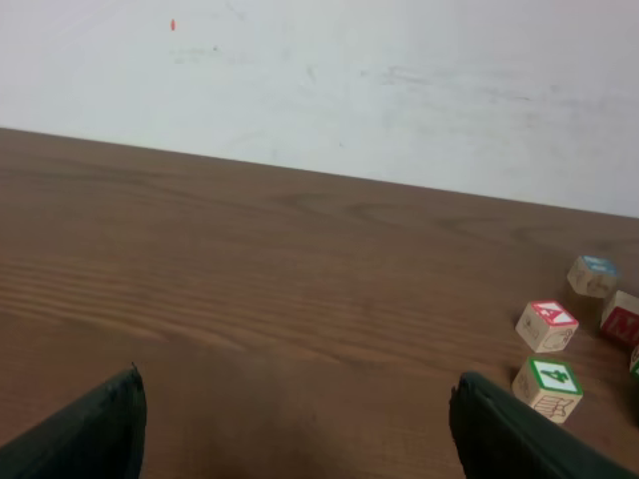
[INFO] the spot at pixel [212, 148] camera depth: 60.1 centimeters
[INFO] farther item, the spot at pixel [389, 218] vs the spot at pixel [430, 393]: The spot at pixel [389, 218]
[INFO] nearer of the spot at pixel [242, 59] and the spot at pixel [380, 369]: The spot at pixel [380, 369]
[INFO] range to the spot at pixel [514, 362]: 35.1 centimeters
